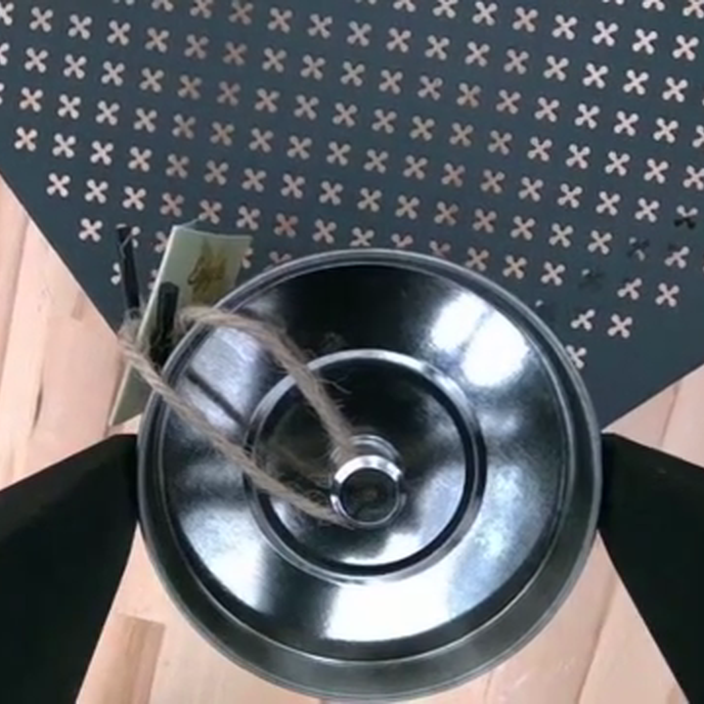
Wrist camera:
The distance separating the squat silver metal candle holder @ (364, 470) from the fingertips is 1.6 cm.
